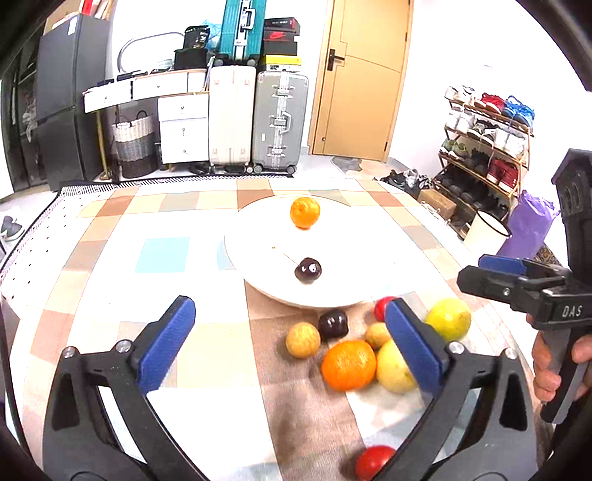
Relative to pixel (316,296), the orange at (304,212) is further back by 6.7 cm.
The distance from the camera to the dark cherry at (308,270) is 25.2 cm.
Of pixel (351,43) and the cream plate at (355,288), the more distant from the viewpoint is pixel (351,43).
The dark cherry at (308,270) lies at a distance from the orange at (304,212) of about 9.4 cm.
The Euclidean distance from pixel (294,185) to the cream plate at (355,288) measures 27.7 cm.
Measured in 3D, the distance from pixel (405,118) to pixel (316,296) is 263.7 cm.
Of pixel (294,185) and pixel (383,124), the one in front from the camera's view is pixel (294,185).
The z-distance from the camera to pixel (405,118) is 211.2 cm.
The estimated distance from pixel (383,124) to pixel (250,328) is 257.0 cm.
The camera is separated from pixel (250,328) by 21.4 cm.
